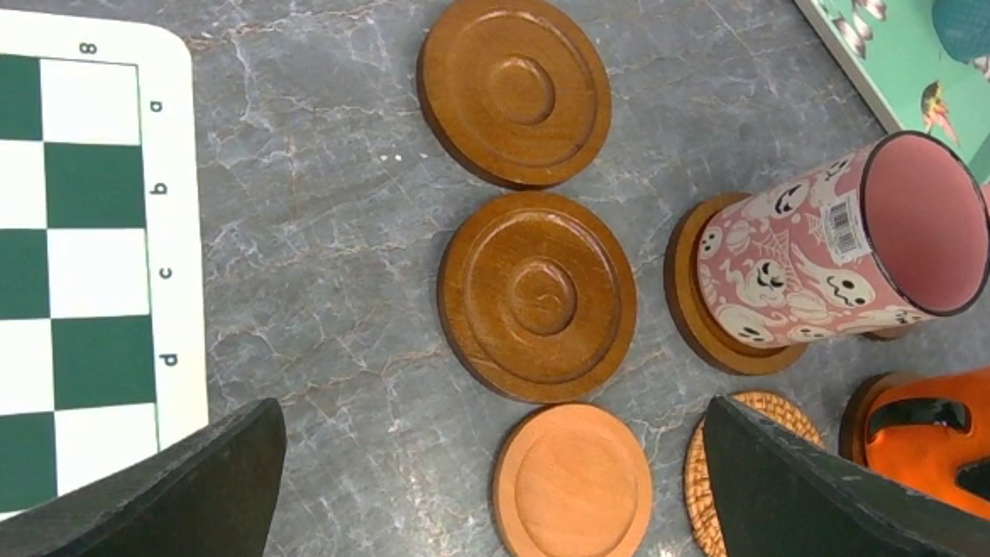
So in this shot, is the ringed wood coaster at (x=742, y=359) right or left of the orange-brown coaster at (x=572, y=490)? right
The ringed wood coaster at (x=742, y=359) is where the brown coaster at (x=513, y=83) has to end up. Which way does it move, left or right? right
Toward the pink patterned cup: must the orange-brown coaster at (x=572, y=490) shift left or right in the frame? right
With the brown coaster at (x=513, y=83) as the reference, is the ringed wood coaster at (x=742, y=359) down or up on screen? down
What vertical direction in the picture is the orange-brown coaster at (x=572, y=490) from the ringed wood coaster at (x=742, y=359), up or down? down
